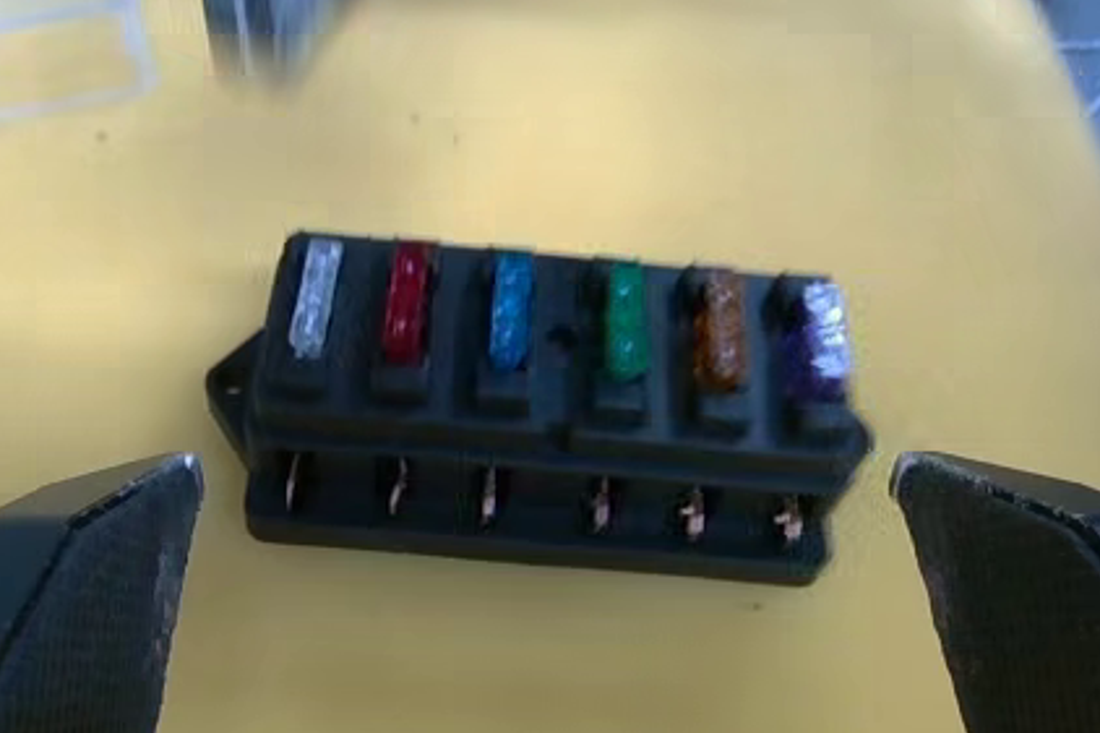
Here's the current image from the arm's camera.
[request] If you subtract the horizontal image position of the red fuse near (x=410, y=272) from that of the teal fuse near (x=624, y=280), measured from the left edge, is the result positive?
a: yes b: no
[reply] a
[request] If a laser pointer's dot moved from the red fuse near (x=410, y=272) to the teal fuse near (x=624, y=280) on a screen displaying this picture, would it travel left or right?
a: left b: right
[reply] b
